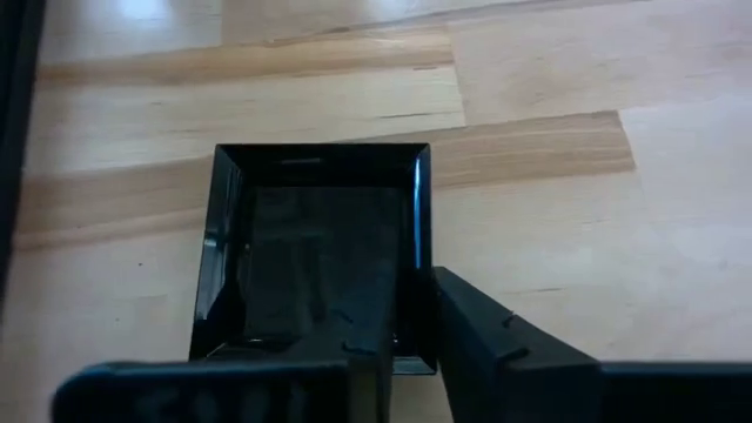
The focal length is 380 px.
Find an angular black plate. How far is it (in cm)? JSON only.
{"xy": [320, 212], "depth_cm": 11.5}
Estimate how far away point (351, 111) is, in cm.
12.9
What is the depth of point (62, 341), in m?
0.111
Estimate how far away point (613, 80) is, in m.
0.131
